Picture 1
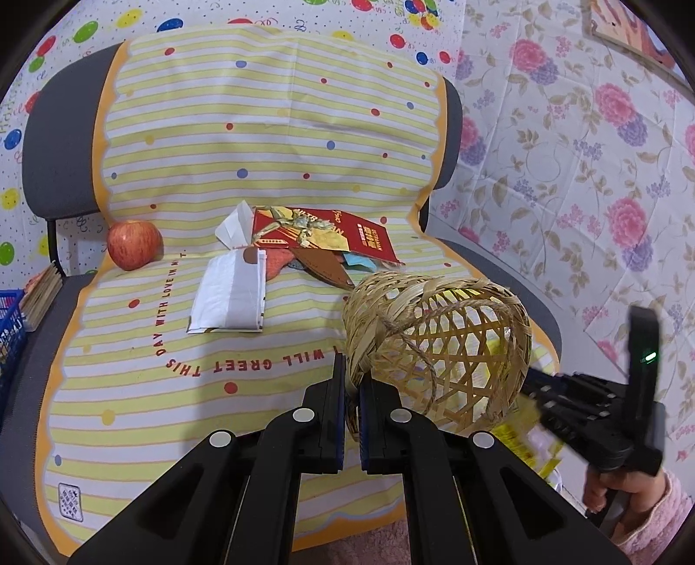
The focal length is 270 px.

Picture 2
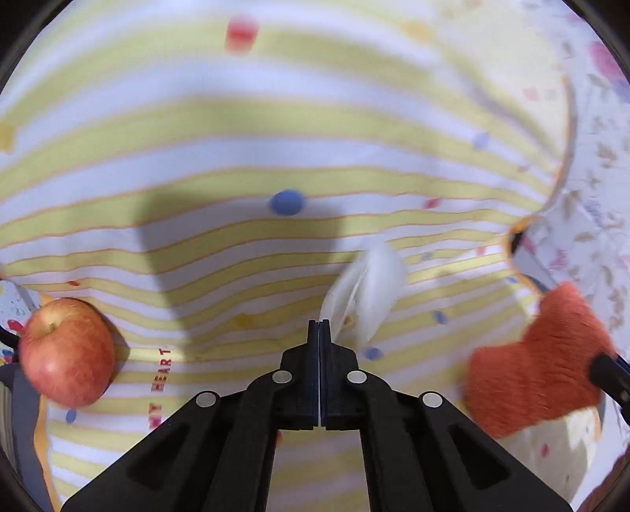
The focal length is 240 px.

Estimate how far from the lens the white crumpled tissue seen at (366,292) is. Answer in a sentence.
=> From where the picture was taken, the white crumpled tissue seen at (366,292) is about 15.0cm away.
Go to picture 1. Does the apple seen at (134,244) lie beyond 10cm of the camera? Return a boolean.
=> True
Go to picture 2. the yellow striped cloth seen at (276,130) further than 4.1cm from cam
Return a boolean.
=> True
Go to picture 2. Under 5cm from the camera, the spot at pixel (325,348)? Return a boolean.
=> False
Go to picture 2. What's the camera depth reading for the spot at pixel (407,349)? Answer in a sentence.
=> The depth at the spot at pixel (407,349) is 16.9cm.
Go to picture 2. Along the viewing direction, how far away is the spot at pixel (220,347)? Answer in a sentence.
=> From the lens, the spot at pixel (220,347) is about 15.9cm away.
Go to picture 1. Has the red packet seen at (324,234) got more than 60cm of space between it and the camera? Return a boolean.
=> False
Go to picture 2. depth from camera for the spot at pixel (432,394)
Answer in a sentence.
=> The spot at pixel (432,394) sits 6.5cm from the camera.
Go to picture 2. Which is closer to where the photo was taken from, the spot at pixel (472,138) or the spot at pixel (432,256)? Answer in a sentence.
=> Checking the spot at pixel (472,138) against the spot at pixel (432,256), the one with less depth is the spot at pixel (472,138).
